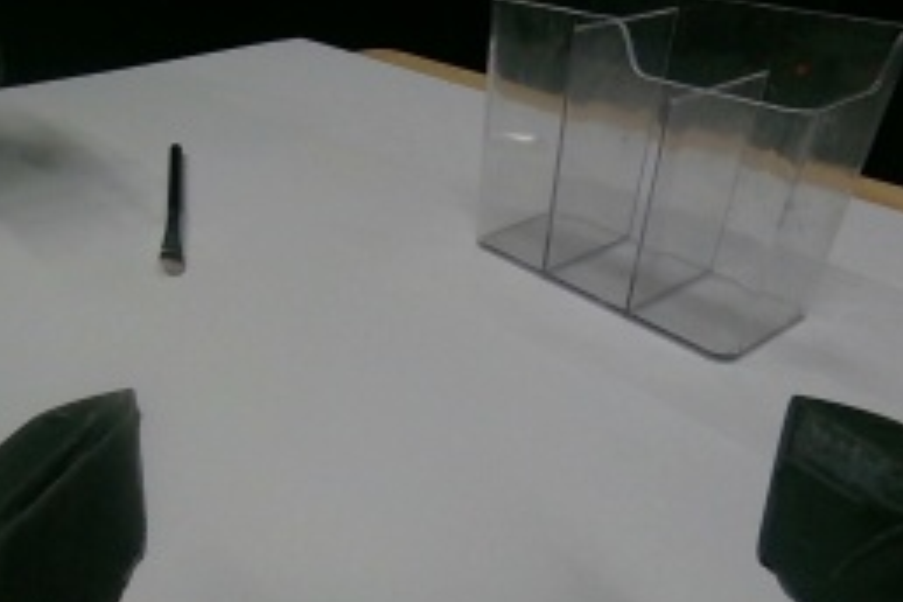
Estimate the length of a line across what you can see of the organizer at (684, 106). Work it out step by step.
True size ≈ 13.3 cm
Edges: (483, 143), (847, 196)
Apparent size = sqrt((847 - 483)^2 + (196 - 143)^2) = 368 px
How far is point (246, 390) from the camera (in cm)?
25.3
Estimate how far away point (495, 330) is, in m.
0.283
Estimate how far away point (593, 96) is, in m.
0.263
